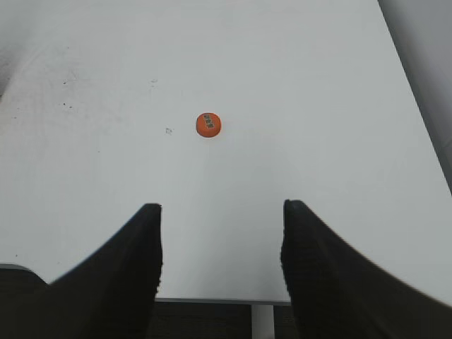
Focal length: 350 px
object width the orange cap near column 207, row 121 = 3 centimetres
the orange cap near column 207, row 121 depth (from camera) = 40 centimetres
